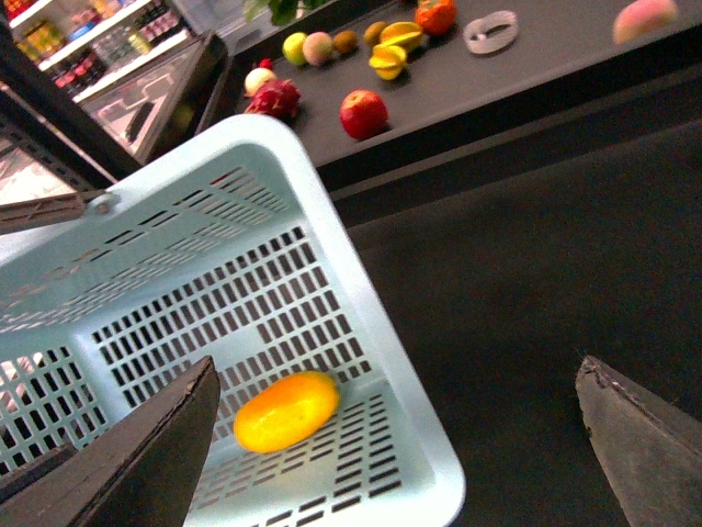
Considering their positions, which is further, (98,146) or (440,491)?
(98,146)

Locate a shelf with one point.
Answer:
[517,78]

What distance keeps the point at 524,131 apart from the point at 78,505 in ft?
2.12

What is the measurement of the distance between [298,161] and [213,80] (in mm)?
1203

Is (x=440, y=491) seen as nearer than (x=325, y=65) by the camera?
Yes

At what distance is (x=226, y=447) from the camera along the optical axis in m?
0.47

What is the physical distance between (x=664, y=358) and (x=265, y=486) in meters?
0.41

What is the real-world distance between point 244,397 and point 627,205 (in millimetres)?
519

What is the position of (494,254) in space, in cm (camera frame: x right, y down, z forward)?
(19.3, -2.0, 59.1)

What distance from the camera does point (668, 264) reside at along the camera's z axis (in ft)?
1.59

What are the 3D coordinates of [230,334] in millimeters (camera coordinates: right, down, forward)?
(-132, 72, 478)

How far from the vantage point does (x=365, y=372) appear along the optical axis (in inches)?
17.97

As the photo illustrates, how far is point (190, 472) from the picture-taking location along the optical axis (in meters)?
0.09

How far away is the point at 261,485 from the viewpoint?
38.2cm

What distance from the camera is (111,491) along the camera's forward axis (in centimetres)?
6.3

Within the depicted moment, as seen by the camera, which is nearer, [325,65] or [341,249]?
[341,249]

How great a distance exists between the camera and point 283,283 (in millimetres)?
458

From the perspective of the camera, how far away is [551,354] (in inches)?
19.20
